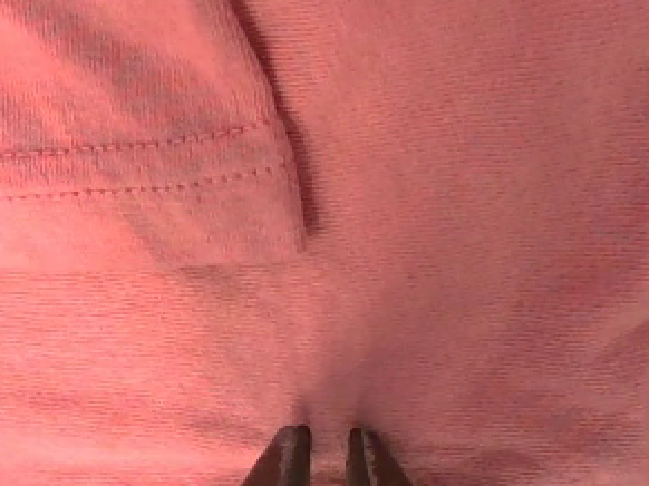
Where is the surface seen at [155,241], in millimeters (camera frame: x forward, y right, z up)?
(136, -26, 0)

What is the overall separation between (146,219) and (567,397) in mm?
71

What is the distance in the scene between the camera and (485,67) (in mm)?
117

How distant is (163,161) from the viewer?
12.9 centimetres

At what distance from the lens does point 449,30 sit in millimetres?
115

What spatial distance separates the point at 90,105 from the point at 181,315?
0.04m

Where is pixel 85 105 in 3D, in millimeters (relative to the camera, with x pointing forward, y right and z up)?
(128, -34, 19)

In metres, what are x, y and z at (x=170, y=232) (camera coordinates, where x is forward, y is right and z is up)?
(0.135, -0.023, 0.001)

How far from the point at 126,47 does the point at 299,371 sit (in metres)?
0.06

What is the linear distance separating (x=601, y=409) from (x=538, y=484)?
0.02m

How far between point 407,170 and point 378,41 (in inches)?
0.72

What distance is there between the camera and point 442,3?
0.11 metres

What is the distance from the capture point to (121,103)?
0.13 metres

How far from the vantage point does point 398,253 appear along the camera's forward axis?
0.429ft

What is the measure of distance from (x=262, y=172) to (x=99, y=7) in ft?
0.10

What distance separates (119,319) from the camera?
14.7 centimetres

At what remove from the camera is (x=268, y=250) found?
0.440 ft

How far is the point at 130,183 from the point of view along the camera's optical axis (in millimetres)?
131
